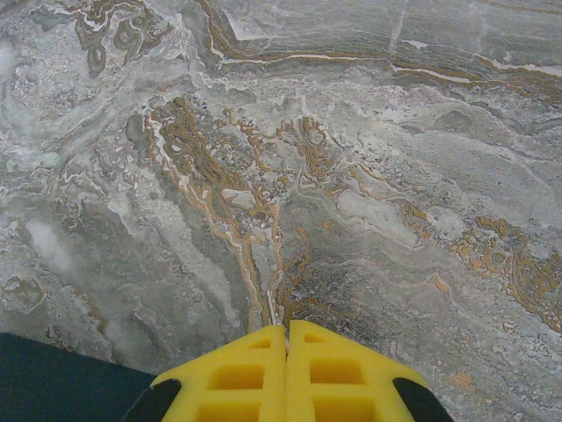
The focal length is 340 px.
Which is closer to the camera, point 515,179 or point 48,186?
point 515,179

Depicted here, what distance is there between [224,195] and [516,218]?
131 mm

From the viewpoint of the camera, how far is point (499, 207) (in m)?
0.149

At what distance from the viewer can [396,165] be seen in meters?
0.157

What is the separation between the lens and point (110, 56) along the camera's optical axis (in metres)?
0.182

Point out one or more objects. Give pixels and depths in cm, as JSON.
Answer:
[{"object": "tin", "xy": [61, 382], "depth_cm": 14.8}]

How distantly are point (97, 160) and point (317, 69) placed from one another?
0.119m

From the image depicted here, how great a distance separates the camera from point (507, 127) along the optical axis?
15.5 centimetres

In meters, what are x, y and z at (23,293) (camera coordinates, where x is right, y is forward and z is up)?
(-0.125, 0.164, -0.040)

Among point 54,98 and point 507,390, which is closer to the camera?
point 507,390

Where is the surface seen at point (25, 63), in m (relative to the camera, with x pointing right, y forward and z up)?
(-0.141, 0.187, 0.081)

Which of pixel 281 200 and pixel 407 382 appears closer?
pixel 407 382

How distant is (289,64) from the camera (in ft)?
0.561

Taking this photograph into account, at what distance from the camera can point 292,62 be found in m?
0.171

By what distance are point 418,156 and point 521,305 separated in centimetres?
7.6

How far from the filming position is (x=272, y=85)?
17.0cm

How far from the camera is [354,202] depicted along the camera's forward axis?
0.156 meters

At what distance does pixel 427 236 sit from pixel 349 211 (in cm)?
3.6
